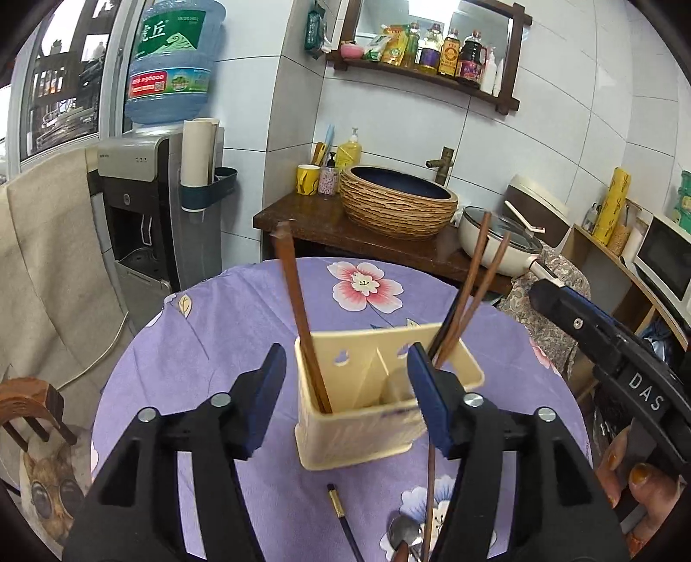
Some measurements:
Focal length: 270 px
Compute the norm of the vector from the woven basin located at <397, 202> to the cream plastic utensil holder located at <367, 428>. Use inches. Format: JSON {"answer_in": 23}
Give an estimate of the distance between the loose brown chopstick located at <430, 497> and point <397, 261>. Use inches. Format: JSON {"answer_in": 23}
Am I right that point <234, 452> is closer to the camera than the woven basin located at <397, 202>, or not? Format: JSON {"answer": true}
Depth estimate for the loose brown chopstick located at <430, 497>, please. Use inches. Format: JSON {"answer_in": 8}
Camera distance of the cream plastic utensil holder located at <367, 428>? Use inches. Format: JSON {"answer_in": 7}
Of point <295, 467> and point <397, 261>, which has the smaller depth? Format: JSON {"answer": "point <295, 467>"}
